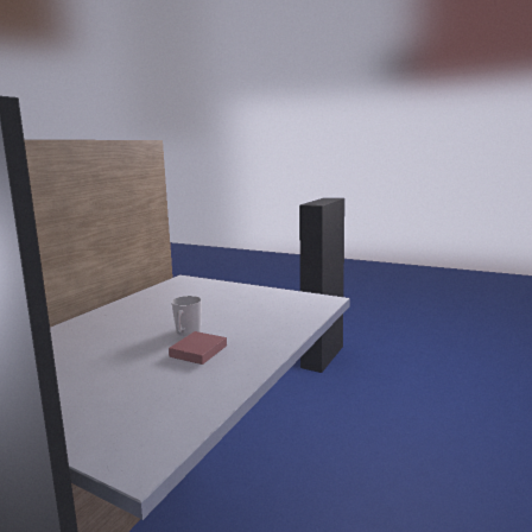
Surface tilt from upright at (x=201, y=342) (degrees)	90 deg
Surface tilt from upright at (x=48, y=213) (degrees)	0 deg
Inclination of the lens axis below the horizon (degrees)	15 deg
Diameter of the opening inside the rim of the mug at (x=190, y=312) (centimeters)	7.4 cm
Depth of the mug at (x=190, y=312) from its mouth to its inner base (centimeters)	7.8 cm
